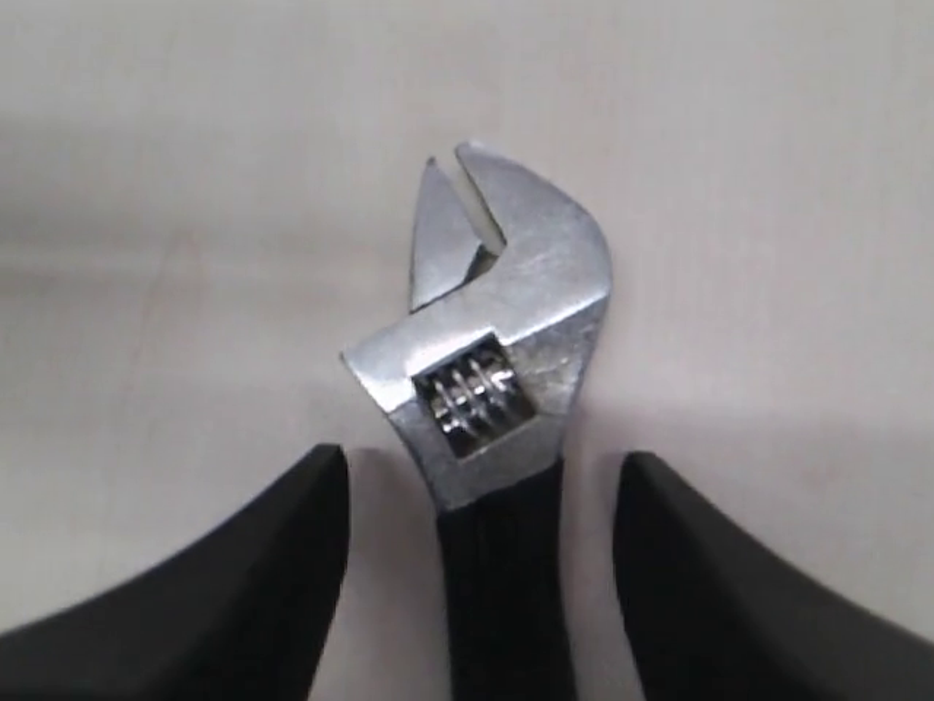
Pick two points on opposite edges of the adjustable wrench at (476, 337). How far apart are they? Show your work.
Physical span ≈ 8.5 cm
Edge pixels: (449, 639), (493, 153)
Span in pixels = sqrt((493 - 449)^2 + (639 - 153)^2) = 488 px
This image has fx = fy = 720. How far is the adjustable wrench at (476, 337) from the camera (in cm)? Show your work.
Depth = focal length * physical span / span in pixels = 720 * 8.5 / 488 = 12.5 cm
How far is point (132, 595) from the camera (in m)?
0.071
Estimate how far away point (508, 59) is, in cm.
13.7
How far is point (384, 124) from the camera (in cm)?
13.6
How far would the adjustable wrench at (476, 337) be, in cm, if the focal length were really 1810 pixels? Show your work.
Depth = focal length * physical span / span in pixels = 1810 * 8.5 / 488 = 31.5 cm
